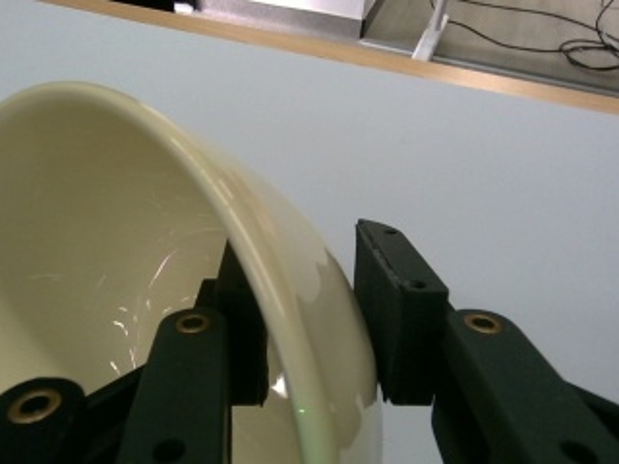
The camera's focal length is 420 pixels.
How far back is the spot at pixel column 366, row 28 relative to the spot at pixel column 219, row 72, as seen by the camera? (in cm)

149.7 cm.

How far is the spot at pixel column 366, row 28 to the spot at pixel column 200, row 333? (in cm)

202.8 cm.

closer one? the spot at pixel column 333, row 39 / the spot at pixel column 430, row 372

The spot at pixel column 430, row 372.

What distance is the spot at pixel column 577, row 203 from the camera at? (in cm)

28.3 cm.

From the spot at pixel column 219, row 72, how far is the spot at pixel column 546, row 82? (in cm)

171.5 cm.

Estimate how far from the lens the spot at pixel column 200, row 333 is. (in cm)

6.8 cm.

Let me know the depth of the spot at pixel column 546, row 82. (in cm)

169.4 cm.

